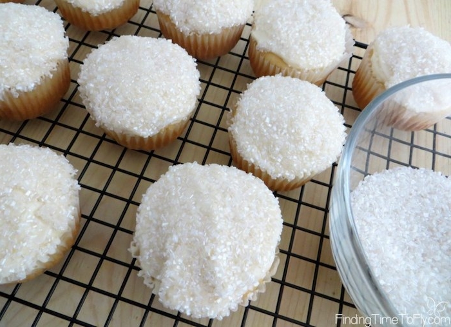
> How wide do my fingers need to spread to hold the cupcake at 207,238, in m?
It measures about 0.071 m.
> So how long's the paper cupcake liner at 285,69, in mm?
About 61 mm.
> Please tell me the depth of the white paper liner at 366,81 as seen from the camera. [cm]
The camera is 42.0 cm from the white paper liner at 366,81.
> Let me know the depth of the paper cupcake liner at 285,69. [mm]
The depth is 413 mm.
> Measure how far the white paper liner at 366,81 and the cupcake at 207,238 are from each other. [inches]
~6.0 in
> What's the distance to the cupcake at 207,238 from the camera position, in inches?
Close to 13.4 in.
